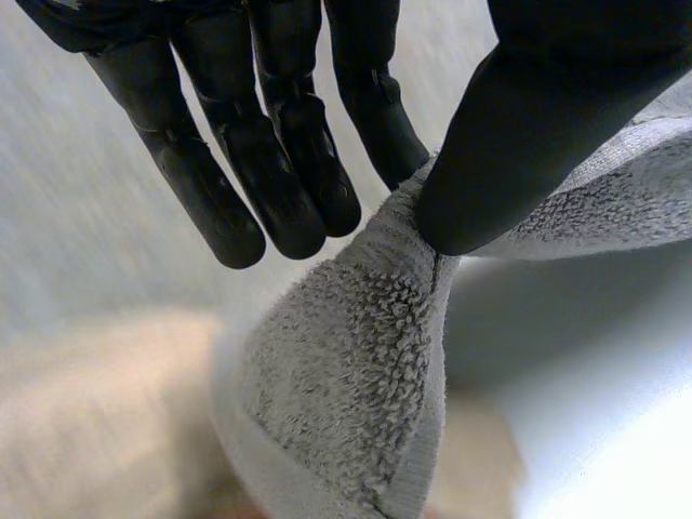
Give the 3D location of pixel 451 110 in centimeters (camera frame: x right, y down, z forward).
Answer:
(16.6, -24.2, 67.1)

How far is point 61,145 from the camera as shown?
0.49 meters

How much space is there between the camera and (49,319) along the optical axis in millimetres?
523

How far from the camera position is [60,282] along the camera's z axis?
51.8cm

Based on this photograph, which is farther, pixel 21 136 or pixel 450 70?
pixel 450 70

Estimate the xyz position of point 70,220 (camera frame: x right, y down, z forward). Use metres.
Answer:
(-0.333, -0.052, 0.507)

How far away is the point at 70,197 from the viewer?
501mm

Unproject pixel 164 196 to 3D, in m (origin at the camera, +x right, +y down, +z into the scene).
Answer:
(-0.232, -0.085, 0.539)

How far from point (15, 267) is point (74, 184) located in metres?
0.12

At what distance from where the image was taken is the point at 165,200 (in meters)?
0.54

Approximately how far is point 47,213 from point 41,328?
144 millimetres

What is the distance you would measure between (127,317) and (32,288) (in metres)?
0.11

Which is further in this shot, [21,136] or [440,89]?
[440,89]

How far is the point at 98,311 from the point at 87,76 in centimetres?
28.4

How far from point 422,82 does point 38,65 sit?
0.49 metres

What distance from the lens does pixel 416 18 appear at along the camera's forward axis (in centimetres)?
61.7

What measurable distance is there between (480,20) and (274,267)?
1.640 ft

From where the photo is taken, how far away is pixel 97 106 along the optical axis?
490mm

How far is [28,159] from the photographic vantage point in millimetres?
479

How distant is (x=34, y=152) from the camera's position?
47.9 centimetres
